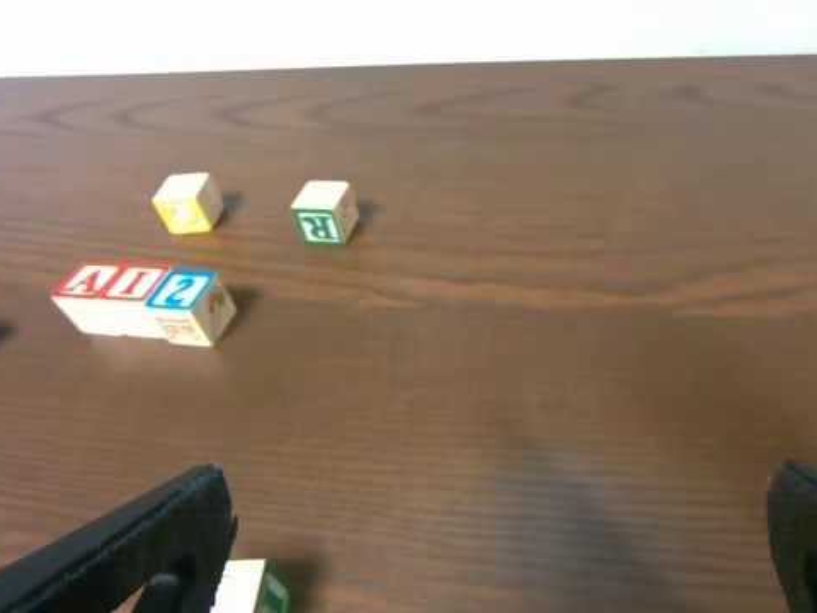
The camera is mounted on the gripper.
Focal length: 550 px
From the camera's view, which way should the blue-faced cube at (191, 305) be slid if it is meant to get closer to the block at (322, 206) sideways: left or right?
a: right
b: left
a
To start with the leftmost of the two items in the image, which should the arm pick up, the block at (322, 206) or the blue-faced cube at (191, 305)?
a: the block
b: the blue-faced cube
b
